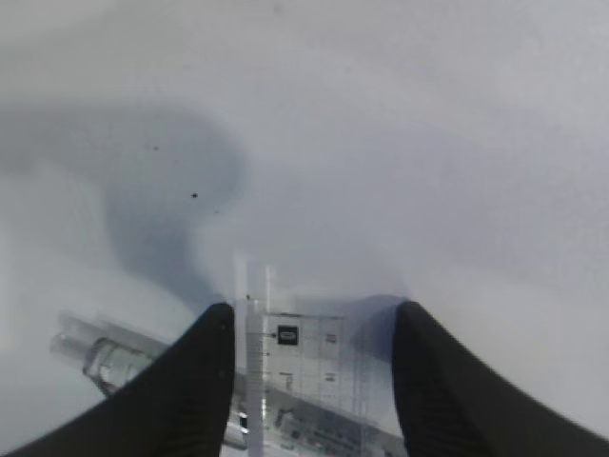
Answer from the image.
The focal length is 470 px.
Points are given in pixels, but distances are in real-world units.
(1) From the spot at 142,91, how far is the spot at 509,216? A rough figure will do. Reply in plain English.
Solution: The vector from the spot at 142,91 to the spot at 509,216 has a length of 95 millimetres.
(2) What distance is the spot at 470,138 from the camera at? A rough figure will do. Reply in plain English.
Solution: The spot at 470,138 is at a depth of 111 millimetres.
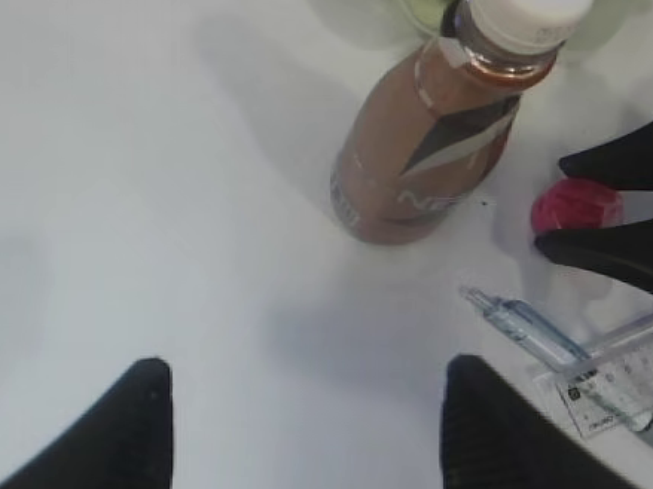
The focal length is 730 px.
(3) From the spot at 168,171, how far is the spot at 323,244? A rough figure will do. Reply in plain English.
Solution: The vector from the spot at 168,171 to the spot at 323,244 has a length of 80 millimetres.
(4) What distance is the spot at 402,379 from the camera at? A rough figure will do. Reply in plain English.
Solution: The spot at 402,379 is at a depth of 330 millimetres.
